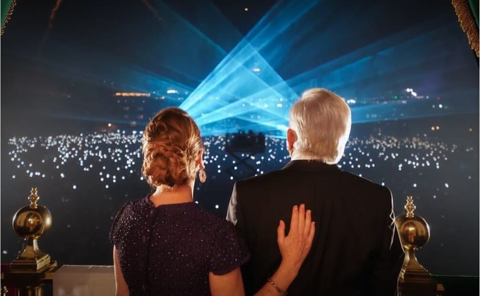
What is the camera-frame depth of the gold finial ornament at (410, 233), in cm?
113.7
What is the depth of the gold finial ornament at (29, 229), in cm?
127.2
